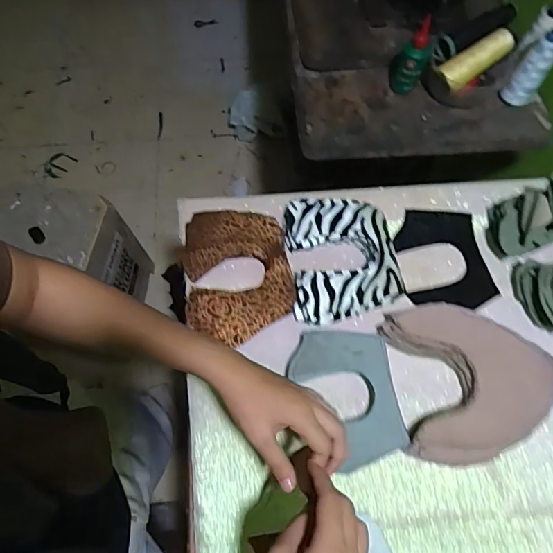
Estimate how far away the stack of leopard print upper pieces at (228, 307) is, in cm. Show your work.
Opposite edges: (233, 210), (233, 347)
Real size ≈ 18.0 cm
Size in the image = 347 − 210 = 137 px
Focal length ≈ 450 px
Depth = focal length × real size / size in the image = 450 × 18.0 / 137 = 59.1 cm
